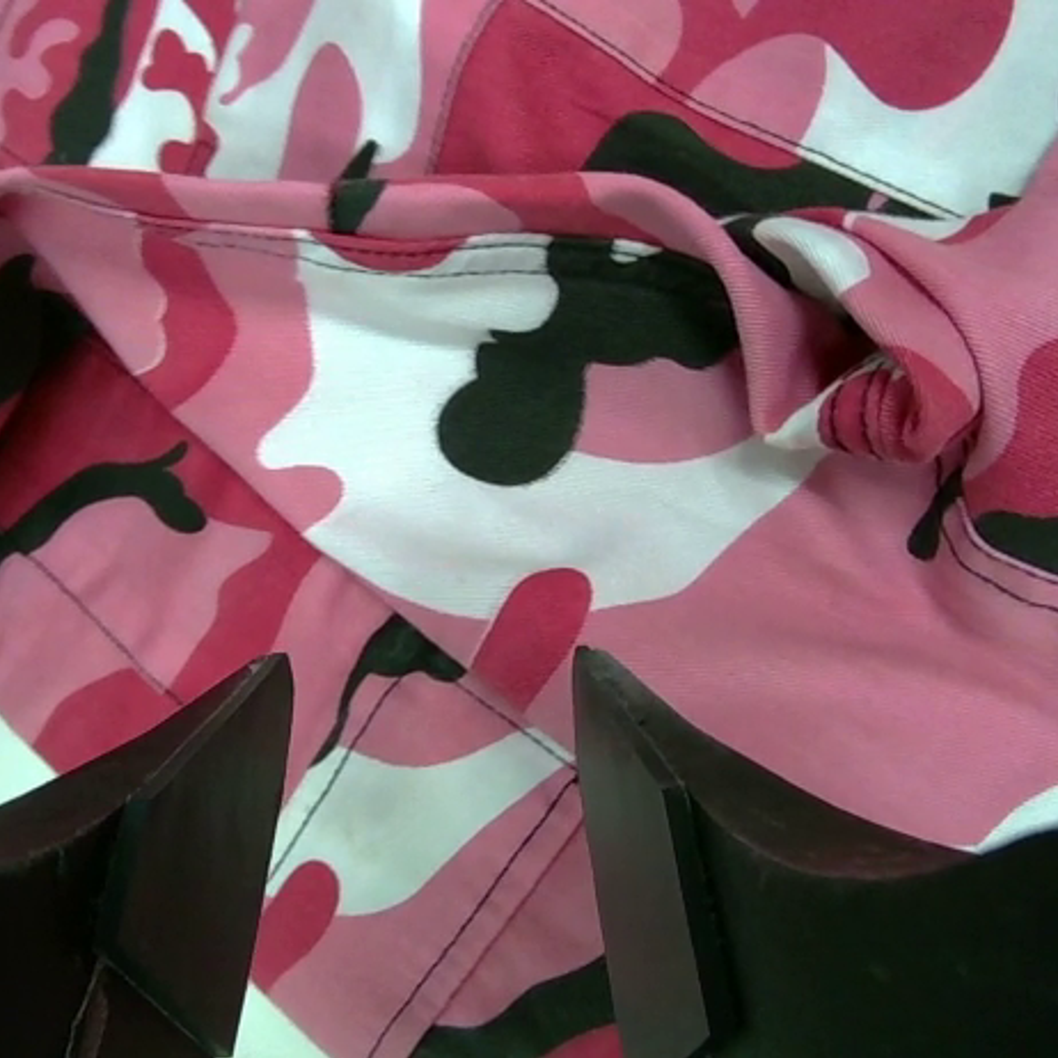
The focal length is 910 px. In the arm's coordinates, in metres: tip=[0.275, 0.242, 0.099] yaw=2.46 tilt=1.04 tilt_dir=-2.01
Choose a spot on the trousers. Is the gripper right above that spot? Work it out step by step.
Trousers: at (642, 413)
Spot straight below the gripper: (505, 671)
Gap right in the image ≈ 0.027 m
Gap up in the image ≈ 0.053 m
Image right, in the arm's axes = (cos(yaw), sin(yaw)) = (cos(2.46), sin(2.46)) = (-0.777, 0.630)
Image up, in the arm's axes = (-sin(yaw), cos(yaw)) = (-0.630, -0.777)
Move = gap right × image right + gap up × image up = 0.027 × (-0.777, 0.630) + 0.053 × (-0.630, -0.777) = (-0.054, -0.024) m
Goal = tip + move = (0.275, 0.242) + (-0.054, -0.024) = (0.221, 0.218) m
Distance to move = √((-0.054)² + (-0.024)²) = 0.059 m
Lined up (within 0.02 m)? 0.059 ≥ 0.02, so no
